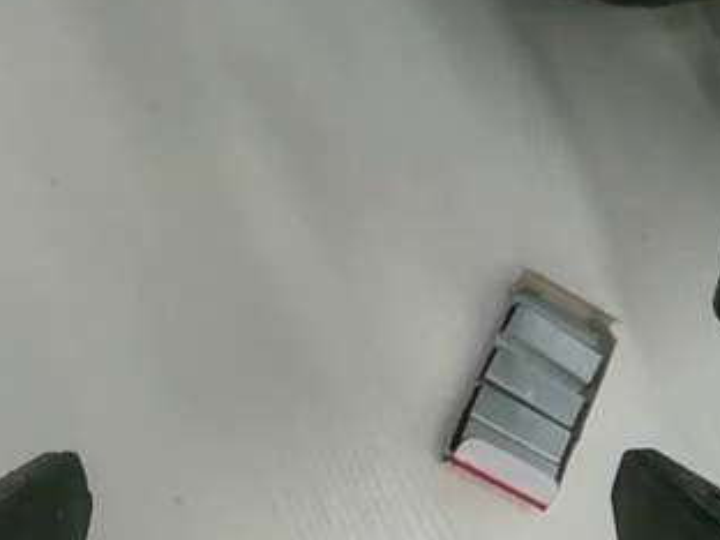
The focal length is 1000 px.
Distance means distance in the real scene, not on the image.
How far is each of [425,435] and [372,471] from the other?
2.3cm

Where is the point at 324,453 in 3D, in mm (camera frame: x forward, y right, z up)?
(323, -12, -60)

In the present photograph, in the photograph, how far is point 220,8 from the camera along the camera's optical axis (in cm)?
35.7

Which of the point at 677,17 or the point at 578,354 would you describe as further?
the point at 677,17

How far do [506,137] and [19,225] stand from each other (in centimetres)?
17.6

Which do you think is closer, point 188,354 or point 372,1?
point 188,354

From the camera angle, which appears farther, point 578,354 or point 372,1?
point 372,1

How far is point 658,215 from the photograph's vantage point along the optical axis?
1.263ft

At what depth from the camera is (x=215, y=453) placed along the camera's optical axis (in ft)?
1.03

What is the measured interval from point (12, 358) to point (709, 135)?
0.28m

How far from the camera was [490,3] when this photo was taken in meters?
0.39

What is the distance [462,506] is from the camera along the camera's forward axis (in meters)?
0.33

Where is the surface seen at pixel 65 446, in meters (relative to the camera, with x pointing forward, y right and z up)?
(0.301, -0.090, -0.054)

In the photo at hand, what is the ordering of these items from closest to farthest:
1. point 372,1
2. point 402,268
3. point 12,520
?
point 12,520 → point 402,268 → point 372,1

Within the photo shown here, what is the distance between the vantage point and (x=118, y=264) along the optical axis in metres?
0.32

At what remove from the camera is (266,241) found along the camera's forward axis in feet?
1.11

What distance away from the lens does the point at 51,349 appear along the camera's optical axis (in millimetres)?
308

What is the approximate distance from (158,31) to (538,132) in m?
0.14

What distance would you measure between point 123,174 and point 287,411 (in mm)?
95

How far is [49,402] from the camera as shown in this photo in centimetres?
30.4

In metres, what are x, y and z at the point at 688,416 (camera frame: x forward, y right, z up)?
(0.365, 0.122, -0.054)

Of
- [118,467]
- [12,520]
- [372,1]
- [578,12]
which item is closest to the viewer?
[12,520]

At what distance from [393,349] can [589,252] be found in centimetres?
8.7
